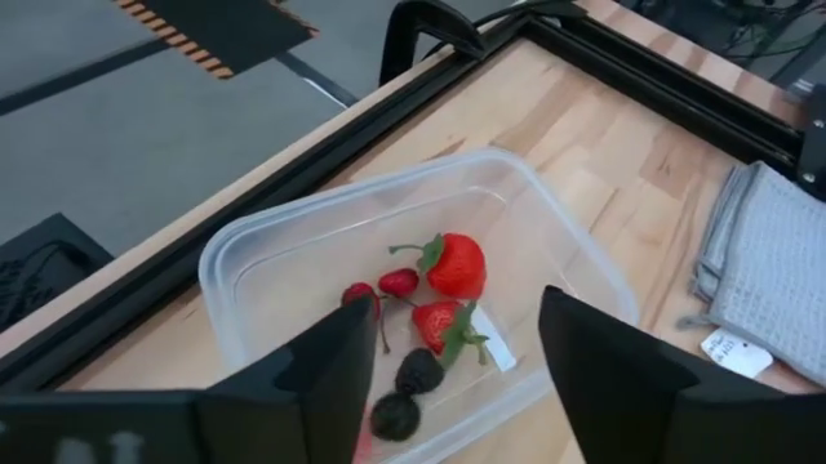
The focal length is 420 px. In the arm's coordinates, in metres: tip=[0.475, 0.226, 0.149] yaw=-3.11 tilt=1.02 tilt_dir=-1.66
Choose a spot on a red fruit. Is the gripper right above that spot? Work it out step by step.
Red fruit: at (400, 281)
Going straight down, the gripper lands at: (386, 435)
Offset right in the picture ≈ 0.003 m
Offset up in the picture ≈ 0.085 m
Picture right, in the arm's axes = (cos(yaw), sin(yaw)) = (cos(-3.11), sin(-3.11)) = (-1.000, -0.032)
Picture up, in the arm's axes = (-sin(yaw), cos(yaw)) = (0.032, -1.000)
Move = offset right * picture right + offset up * picture up = 0.003 * (-1.000, -0.032) + 0.085 * (0.032, -1.000) = (0.000, -0.085) m
New position = tip + move = (0.475, 0.226) + (0.000, -0.085) = (0.475, 0.141) m
Length of the move = sqrt(0.000^2 + (-0.085)^2) = 0.085 m
Lined up (within 0.02 m)? 0.085 >= 0.02, so no
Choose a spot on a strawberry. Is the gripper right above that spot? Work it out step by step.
Strawberry: at (452, 262)
Going straight down, the gripper lands at: (386, 435)
Offset right in the picture ≈ 0.032 m
Offset up in the picture ≈ 0.094 m
Picture right, in the arm's axes = (cos(yaw), sin(yaw)) = (cos(-3.11), sin(-3.11)) = (-1.000, -0.032)
Picture up, in the arm's axes = (-sin(yaw), cos(yaw)) = (0.032, -1.000)
Move = offset right * picture right + offset up * picture up = 0.032 * (-1.000, -0.032) + 0.094 * (0.032, -1.000) = (-0.029, -0.095) m
New position = tip + move = (0.475, 0.226) + (-0.029, -0.095) = (0.446, 0.131) m
Length of the move = sqrt((-0.029)^2 + (-0.095)^2) = 0.099 m
Lined up (within 0.02 m)? 0.099 >= 0.02, so no
